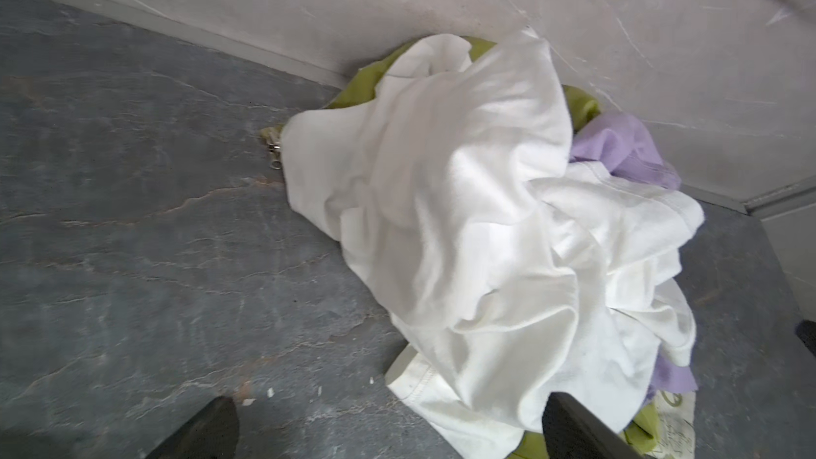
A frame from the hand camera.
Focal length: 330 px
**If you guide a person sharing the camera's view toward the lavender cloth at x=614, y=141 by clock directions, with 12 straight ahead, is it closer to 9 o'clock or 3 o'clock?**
3 o'clock

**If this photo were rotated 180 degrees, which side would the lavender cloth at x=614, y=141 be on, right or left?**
left

